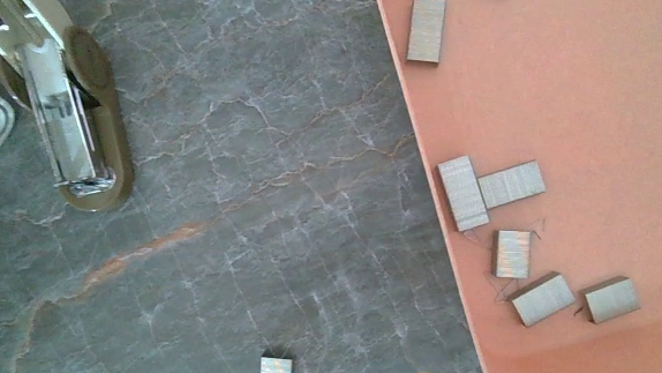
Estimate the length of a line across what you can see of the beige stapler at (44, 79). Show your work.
True size ≈ 3.5 cm
Opposite edges: (13, 96), (102, 50)
Size in the image = √((102 - 13)² + (96 - 50)²) = 100 px
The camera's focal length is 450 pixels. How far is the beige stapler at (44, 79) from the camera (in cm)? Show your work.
Distance = focal length × true size / size in the image = 450 × 3.5 / 100 = 15.8 cm
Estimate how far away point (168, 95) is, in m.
0.179
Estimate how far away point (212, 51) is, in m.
0.178
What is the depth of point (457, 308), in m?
0.175
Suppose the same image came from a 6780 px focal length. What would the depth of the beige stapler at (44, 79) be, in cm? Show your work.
Distance = focal length × true size / size in the image = 6780 × 3.5 / 100 = 237.3 cm
